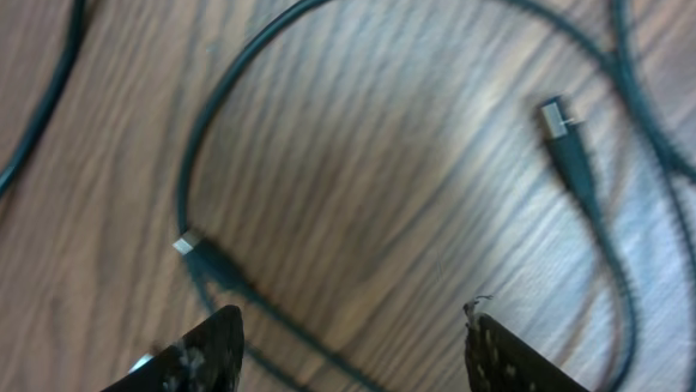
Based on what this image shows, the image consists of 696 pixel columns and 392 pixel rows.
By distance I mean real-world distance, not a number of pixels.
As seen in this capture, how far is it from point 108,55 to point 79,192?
0.06 metres

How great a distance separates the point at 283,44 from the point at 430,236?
3.82 inches

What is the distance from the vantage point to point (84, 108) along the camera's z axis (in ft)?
0.54

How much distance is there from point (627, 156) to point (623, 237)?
33mm

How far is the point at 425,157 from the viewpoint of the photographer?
0.508 feet

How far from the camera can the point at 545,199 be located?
15.3cm

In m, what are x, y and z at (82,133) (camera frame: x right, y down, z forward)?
(-0.114, -0.027, 0.168)

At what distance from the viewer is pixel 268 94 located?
0.16 metres

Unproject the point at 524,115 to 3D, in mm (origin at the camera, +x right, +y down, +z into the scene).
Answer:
(68, -31, 148)

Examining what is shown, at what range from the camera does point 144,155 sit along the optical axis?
0.550 ft

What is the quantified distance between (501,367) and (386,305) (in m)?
0.10

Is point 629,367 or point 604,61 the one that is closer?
point 604,61

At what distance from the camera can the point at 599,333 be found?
163 mm

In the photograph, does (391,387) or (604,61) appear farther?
(391,387)

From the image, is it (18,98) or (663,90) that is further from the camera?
(18,98)

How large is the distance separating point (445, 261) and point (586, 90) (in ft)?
0.28

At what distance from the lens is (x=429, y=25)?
0.14 metres

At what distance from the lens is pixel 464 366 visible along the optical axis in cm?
17.3

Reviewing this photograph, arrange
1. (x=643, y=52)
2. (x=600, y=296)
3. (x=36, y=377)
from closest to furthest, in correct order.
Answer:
(x=643, y=52) < (x=600, y=296) < (x=36, y=377)

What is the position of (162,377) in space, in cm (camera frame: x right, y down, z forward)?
(-2.9, 2.9, 6.2)

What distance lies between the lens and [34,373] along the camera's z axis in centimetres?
19.8

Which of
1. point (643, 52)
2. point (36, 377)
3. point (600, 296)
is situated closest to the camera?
point (643, 52)

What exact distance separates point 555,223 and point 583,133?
0.04m
